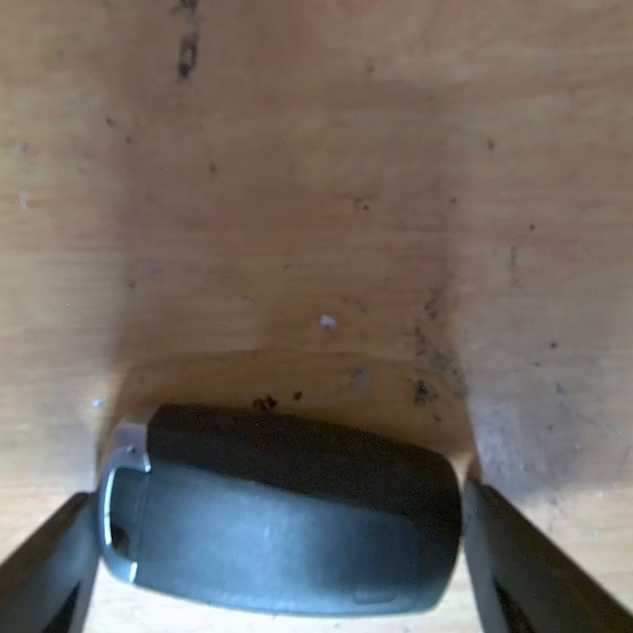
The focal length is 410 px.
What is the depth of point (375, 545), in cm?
7.9
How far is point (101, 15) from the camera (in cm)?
7.3
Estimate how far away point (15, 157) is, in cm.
8.0
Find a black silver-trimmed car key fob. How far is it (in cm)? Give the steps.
Pixel: (258, 512)
Opposite edges: (98, 490), (460, 537)
Apparent span = sqrt((460 - 98)^2 + (537 - 490)^2) = 365 px
True span: about 7.2 cm
Depth = focal length * true span / apparent span = 410 * 7.2 / 365 = 8.1 cm
